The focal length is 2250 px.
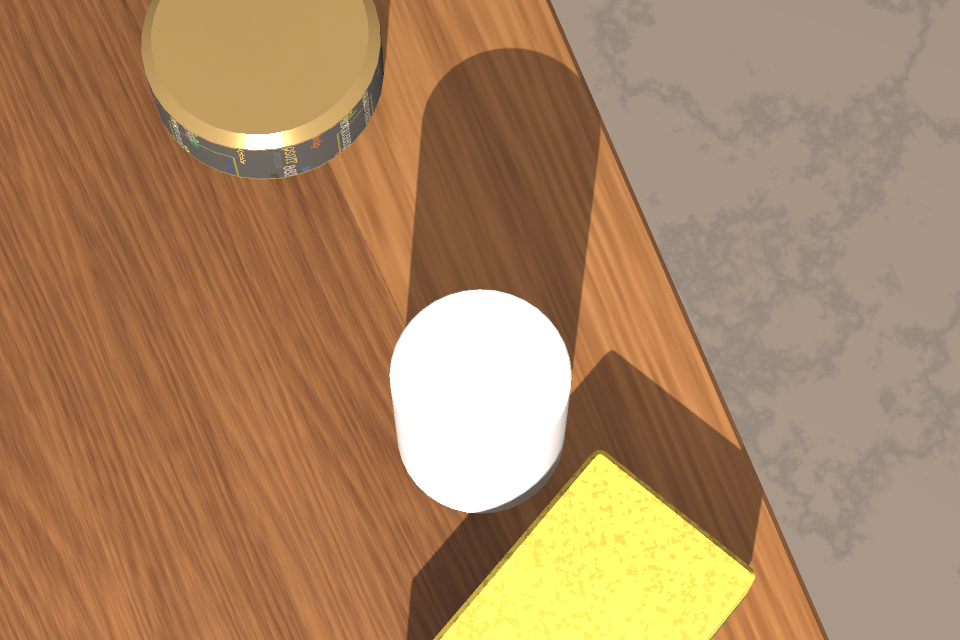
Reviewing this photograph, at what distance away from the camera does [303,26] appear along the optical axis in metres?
0.80

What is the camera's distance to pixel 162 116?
2.648 ft

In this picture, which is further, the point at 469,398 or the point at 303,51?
the point at 303,51

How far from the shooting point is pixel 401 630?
29.95 inches

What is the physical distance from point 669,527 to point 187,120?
8.64 inches

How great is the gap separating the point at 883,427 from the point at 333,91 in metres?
0.90

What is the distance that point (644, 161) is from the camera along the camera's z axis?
1669mm

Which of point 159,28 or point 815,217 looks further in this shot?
point 815,217

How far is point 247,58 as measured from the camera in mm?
791

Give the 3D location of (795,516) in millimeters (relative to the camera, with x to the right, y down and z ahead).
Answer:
(222, 138, 1581)

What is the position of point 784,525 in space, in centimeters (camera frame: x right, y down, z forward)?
(21.4, 14.4, 157.9)

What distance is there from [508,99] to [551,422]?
0.521 ft

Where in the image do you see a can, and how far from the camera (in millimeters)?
(264,79), 789 millimeters

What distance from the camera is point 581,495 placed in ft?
2.45

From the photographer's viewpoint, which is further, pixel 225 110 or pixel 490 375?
pixel 225 110

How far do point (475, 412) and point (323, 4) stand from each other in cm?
17.3

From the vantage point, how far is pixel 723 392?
161.1 cm

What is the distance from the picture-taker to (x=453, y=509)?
2.540 ft
